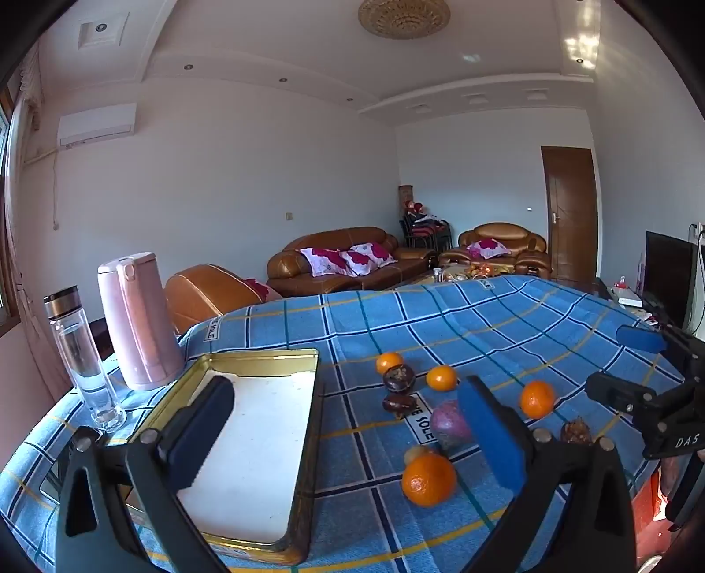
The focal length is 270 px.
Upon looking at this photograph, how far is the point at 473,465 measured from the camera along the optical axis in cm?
20.2

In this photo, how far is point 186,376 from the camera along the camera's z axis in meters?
0.325

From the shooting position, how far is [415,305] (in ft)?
1.760

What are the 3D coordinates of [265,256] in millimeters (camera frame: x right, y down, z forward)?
(-862, -485, 2807)

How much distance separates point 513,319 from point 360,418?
38.6cm

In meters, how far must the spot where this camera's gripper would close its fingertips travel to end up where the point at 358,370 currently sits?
0.284

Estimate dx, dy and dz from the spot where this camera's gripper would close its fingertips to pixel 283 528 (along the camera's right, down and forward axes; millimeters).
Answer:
(-50, 149, 26)

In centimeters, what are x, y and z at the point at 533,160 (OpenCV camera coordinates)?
(288.3, -215.3, 292.7)

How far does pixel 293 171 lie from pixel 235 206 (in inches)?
34.60

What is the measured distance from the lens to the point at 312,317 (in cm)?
52.6

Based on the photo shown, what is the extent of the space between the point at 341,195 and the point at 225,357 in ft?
11.451

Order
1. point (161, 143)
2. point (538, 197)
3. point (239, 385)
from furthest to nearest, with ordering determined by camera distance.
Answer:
point (538, 197), point (161, 143), point (239, 385)

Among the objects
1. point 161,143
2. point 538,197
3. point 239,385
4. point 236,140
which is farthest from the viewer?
point 538,197

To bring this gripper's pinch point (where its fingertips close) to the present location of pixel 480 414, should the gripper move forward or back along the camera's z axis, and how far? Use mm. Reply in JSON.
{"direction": "back", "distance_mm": 46}

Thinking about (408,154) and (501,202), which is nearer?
(501,202)

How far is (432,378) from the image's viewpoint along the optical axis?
12.75 inches

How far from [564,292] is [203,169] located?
2.795 metres

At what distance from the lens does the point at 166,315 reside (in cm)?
41.8

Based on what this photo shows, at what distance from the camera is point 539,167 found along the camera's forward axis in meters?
2.912

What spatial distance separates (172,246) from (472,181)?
4.218m

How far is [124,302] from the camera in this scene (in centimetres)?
31.8

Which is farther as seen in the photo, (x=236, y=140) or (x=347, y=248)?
(x=347, y=248)

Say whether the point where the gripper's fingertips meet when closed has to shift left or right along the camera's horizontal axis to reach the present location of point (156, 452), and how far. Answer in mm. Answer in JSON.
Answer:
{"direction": "left", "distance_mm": 55}

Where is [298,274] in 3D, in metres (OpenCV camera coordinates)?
(-0.453, -0.265, 2.643)

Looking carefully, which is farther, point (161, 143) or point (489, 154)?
point (489, 154)

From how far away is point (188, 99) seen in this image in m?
1.761

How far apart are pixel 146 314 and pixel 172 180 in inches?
92.01
